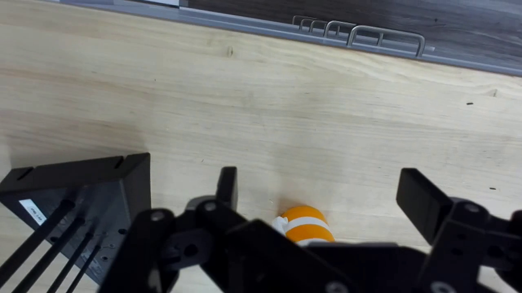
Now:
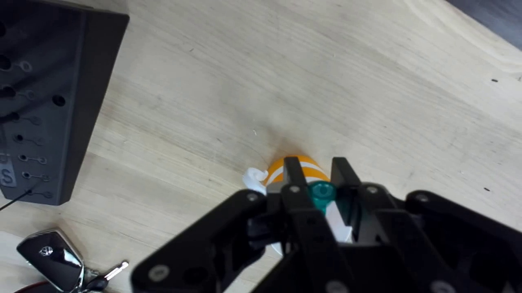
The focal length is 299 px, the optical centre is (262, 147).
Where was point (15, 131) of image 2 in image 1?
[101, 255]
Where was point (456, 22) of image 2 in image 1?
[416, 71]
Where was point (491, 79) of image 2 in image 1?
[466, 104]
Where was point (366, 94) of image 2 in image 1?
[354, 148]
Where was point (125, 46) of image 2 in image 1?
[154, 173]
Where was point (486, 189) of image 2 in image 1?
[491, 188]
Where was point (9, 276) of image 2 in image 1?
out of view
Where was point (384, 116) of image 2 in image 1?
[376, 160]
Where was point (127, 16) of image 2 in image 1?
[148, 153]
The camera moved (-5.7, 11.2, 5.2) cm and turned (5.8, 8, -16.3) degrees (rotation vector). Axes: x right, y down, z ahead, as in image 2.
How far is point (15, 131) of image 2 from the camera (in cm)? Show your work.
Same point in image 1: (101, 255)
Lens distortion: small
Without the rotation = (101, 255) rotated by (-5.8, -8, 16.3) degrees = (2, 239)
Disparity in y = 239 - 131 = 108 px
Pixels from centre = 239 - 147 = 92 px
Depth = (focal length * move down - pixels from centre * move ahead) / disparity = (299 * 11.2 - 92 * 5.2) / 108 = (3348.8 - 478.4) / 108 = 2870.4 / 108 = 26.6 cm
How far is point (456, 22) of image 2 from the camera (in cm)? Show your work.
Same point in image 1: (416, 71)
Lens distortion: small
Without the rotation = (416, 71) rotated by (-5.8, -8, 16.3) degrees = (375, 143)
Disparity in y = 143 - 22 = 121 px
Pixels from centre = 143 - 147 = -4 px
Depth = (focal length * move down - pixels from centre * move ahead) / disparity = (299 * 11.2 - (-4) * 5.2) / 121 = (3348.8 - (-20.8)) / 121 = 3369.6 / 121 = 27.8 cm
